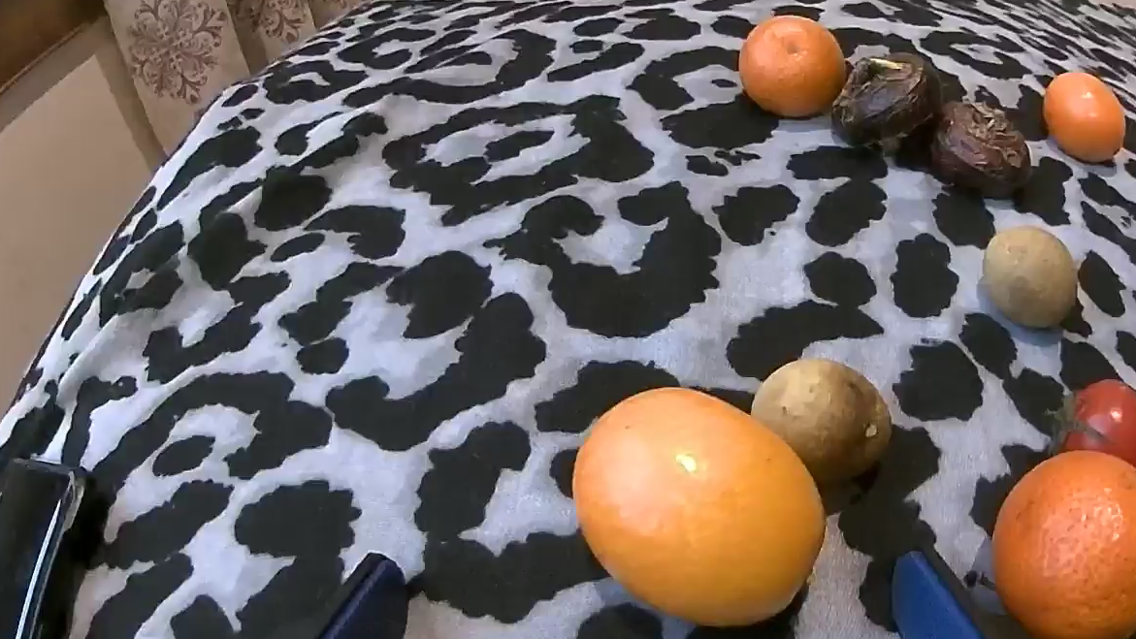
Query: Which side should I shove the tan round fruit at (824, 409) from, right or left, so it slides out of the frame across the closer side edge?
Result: left
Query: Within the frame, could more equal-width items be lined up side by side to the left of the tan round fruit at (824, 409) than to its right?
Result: yes
